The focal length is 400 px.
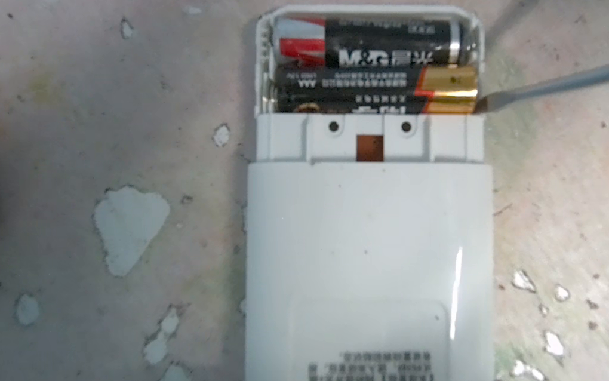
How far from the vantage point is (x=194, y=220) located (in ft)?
0.345

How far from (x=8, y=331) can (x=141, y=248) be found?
3.8 cm

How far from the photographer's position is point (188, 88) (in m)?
0.106

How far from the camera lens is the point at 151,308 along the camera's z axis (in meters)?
0.107

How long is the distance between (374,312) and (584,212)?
0.057m

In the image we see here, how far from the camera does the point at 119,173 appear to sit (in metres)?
0.109

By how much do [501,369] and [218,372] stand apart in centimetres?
6.9

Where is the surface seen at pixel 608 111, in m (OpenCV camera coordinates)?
(0.075, -0.018, 0.088)

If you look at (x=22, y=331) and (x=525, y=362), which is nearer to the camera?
(x=525, y=362)

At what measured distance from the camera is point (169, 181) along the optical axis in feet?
0.349

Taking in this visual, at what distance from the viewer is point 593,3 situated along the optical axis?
8.8cm

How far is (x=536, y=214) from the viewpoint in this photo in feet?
0.299

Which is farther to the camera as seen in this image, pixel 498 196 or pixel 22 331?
pixel 22 331

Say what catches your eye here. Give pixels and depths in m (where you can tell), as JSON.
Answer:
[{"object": "face-down remote", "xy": [366, 275]}, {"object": "red-ended battery", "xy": [366, 42], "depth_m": 0.088}, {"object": "gold-banded battery", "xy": [372, 91], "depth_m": 0.087}]

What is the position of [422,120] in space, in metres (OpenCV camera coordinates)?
(0.026, -0.014, 0.083)

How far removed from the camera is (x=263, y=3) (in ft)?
0.335

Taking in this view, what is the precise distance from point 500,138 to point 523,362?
51 millimetres
